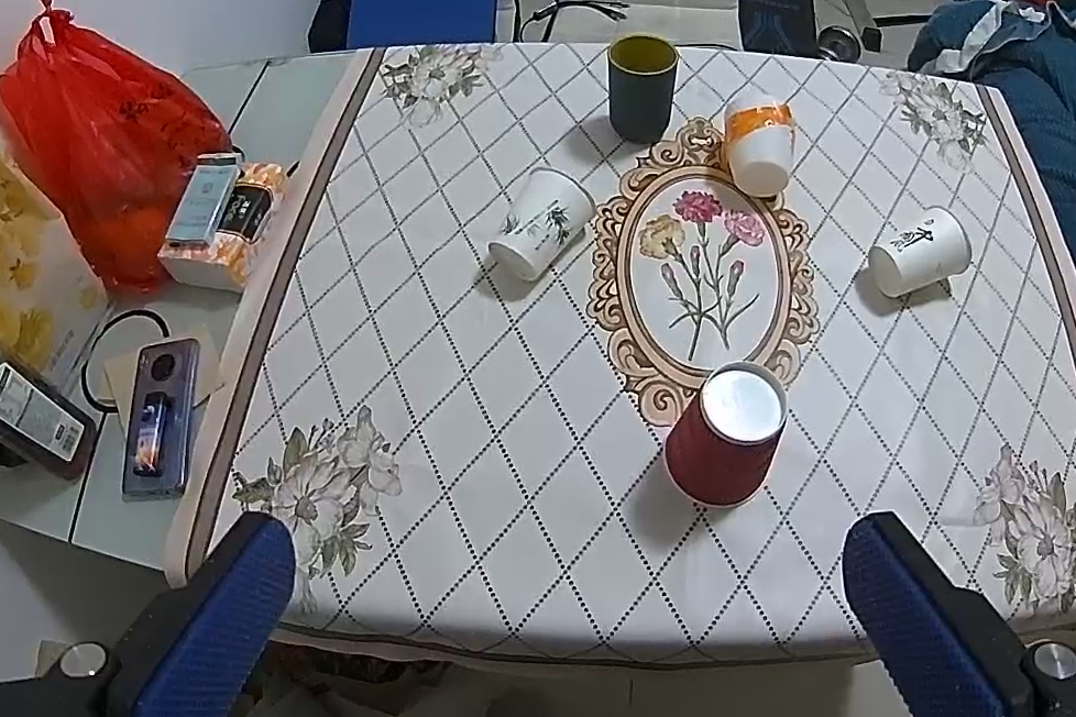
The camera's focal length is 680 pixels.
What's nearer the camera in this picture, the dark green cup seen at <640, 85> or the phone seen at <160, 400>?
the phone
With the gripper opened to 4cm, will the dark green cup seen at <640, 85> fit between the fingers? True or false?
false
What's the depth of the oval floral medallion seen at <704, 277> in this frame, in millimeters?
635mm
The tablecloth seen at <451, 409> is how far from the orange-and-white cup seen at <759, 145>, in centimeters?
39.1cm
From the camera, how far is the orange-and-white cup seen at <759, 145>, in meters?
0.640m
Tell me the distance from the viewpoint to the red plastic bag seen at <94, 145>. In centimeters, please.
56.0cm
